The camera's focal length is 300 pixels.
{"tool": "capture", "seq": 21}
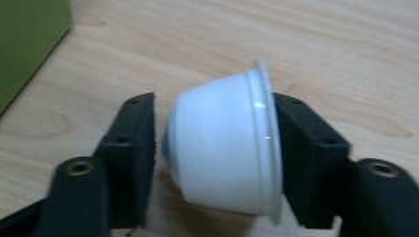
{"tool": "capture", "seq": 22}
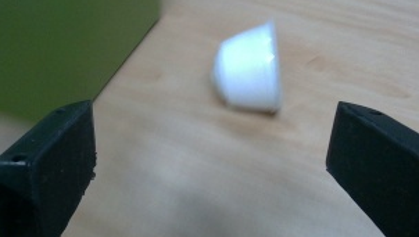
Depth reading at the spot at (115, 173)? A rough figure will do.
About 15 cm.
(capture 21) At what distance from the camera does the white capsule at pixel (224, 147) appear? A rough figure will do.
Approximately 8 cm.
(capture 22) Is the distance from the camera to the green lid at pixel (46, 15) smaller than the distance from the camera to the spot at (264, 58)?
Yes
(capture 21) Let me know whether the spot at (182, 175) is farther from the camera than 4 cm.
Yes
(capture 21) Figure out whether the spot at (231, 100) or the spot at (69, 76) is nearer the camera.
The spot at (231, 100) is the nearer one.
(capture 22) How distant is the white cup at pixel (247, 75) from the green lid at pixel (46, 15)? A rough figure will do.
Roughly 10 cm.
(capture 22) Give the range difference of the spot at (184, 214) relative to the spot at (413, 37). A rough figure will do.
Depth difference is -9 cm.
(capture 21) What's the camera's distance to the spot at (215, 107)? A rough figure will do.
Close to 8 cm.
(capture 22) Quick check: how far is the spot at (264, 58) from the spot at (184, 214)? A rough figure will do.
approx 9 cm
